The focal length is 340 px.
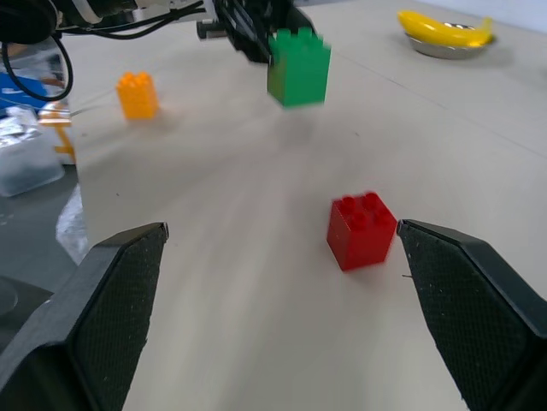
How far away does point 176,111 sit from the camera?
419mm

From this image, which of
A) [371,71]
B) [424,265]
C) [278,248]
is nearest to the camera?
[424,265]

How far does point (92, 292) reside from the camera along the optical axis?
2.43 inches

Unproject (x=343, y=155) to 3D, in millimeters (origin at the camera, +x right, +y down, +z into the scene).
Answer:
(73, -48, 327)

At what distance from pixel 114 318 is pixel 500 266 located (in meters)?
0.08

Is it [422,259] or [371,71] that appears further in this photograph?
[371,71]

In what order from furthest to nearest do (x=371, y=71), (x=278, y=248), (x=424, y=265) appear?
(x=371, y=71) → (x=278, y=248) → (x=424, y=265)

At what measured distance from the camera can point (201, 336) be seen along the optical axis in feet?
0.65

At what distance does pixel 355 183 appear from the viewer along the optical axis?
0.963 feet

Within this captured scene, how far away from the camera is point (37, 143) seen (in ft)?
3.32

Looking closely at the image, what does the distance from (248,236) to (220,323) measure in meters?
0.07

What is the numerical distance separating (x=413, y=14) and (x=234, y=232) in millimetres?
488

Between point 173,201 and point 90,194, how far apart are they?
0.249 feet

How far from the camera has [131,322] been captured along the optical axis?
7.4 cm

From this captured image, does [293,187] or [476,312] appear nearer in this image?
[476,312]

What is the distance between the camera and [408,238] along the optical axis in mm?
102

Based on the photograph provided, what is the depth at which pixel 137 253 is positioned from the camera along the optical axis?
80 mm

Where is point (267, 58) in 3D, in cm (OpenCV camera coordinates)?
(0.1, -12.2, 28.1)

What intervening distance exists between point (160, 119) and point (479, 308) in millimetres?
397

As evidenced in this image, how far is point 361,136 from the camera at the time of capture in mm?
352

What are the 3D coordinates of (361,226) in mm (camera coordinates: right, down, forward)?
(55, 13, 198)

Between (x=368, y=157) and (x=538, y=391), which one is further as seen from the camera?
(x=368, y=157)

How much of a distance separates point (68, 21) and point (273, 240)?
0.27 meters
